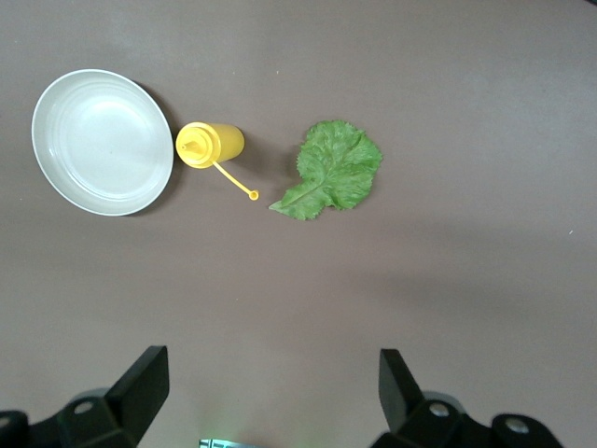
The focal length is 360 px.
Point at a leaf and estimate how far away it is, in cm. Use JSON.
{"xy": [339, 161], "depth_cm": 50.1}
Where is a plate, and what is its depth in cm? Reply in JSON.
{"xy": [100, 133], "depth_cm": 50.9}
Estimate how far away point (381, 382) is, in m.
0.144
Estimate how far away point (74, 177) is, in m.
0.525
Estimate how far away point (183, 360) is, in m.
0.617
